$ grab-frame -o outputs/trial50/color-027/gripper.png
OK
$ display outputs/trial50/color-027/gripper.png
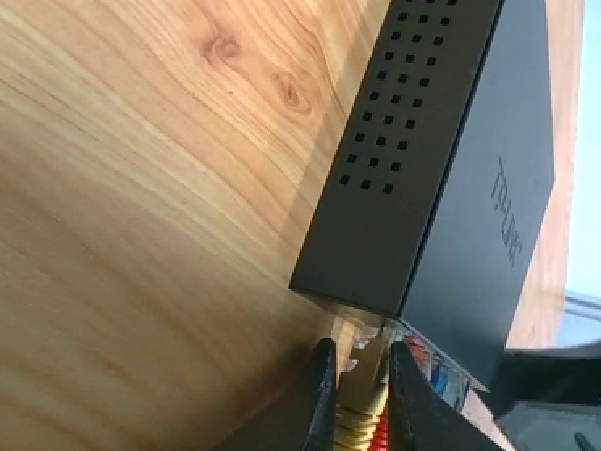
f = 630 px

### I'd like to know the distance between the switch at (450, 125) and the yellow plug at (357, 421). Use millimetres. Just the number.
68

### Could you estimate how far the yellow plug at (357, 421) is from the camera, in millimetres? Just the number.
139

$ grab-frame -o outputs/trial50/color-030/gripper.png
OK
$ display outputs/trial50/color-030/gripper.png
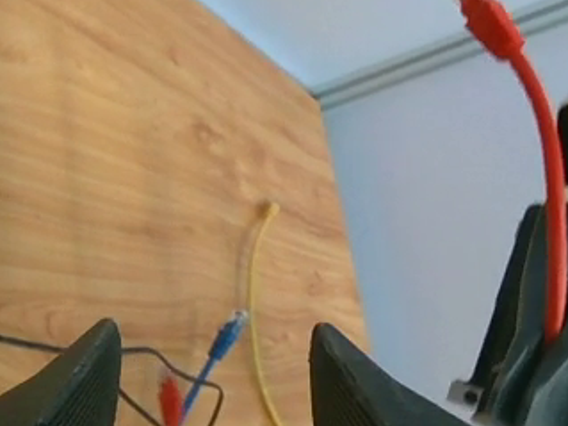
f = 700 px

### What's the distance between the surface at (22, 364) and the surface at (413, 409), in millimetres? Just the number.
299

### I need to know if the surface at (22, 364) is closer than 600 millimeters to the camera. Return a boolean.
True

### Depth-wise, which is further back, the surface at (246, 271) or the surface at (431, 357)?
surface at (431, 357)

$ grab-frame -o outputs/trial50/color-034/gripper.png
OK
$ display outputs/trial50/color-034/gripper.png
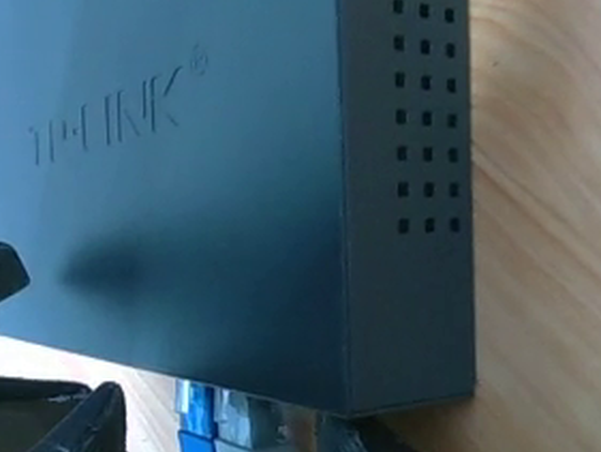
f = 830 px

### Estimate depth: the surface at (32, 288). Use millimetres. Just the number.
198

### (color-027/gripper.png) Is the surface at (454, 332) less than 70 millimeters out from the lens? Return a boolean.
False

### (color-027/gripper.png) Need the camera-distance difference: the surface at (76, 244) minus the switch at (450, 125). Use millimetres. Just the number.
-48

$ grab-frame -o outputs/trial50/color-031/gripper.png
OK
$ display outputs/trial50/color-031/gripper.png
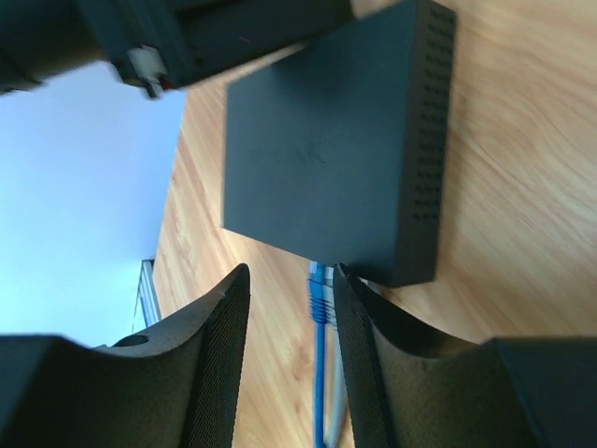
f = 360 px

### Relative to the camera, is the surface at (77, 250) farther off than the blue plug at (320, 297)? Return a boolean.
True

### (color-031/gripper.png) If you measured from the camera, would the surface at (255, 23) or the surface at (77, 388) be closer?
surface at (77, 388)

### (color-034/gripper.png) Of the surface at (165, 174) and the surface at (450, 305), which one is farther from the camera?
surface at (165, 174)

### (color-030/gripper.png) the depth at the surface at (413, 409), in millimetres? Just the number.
99

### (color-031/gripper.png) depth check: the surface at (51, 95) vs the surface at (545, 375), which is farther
surface at (51, 95)

